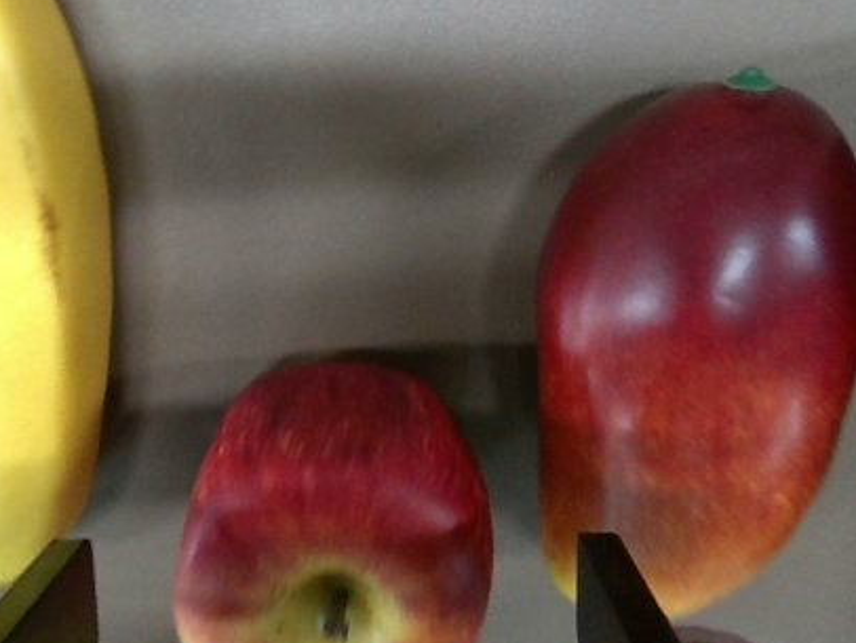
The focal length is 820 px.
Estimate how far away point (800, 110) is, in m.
0.15
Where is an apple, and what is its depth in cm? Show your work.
Location: (336, 547)
Endpoints: (186, 523), (490, 574)
Span in pixels = √((490 - 186)² + (574 - 523)²) = 308 px
True span ≈ 6.0 cm
Depth = focal length × true span / span in pixels = 820 × 6.0 / 308 = 16.0 cm
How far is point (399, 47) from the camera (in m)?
0.18
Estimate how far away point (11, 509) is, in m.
0.18
